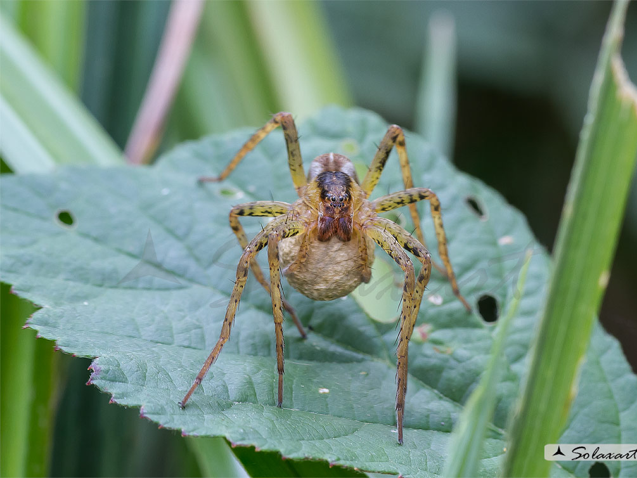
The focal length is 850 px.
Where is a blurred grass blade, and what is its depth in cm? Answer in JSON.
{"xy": [438, 85], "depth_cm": 10.6}
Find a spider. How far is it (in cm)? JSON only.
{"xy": [331, 241], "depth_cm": 7.1}
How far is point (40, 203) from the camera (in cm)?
7.3
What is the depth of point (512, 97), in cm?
12.7
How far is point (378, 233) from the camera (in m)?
0.07
